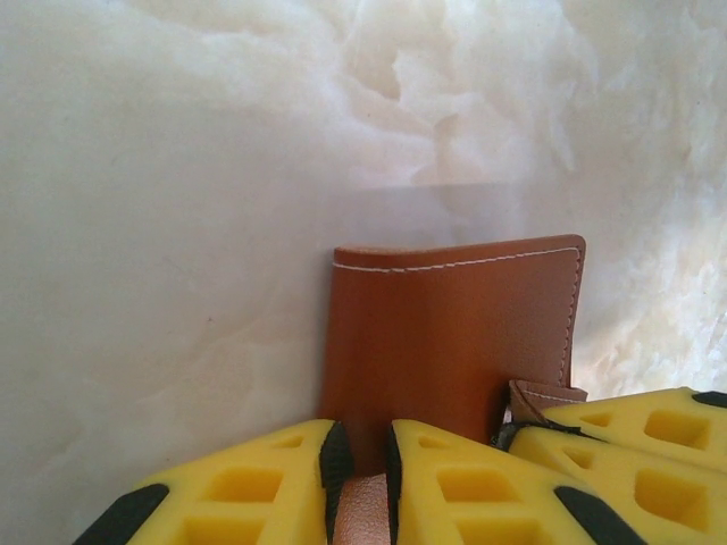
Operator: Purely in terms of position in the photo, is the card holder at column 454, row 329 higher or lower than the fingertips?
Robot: The card holder at column 454, row 329 is higher in the photo.
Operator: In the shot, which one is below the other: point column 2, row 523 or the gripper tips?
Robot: Point column 2, row 523 appears below the gripper tips in the shot.
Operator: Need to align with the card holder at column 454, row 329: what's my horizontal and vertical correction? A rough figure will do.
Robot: Slide 2 centimetres to the right and 2 centimetres up.
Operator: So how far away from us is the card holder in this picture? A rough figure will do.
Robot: About 10 centimetres from the camera.
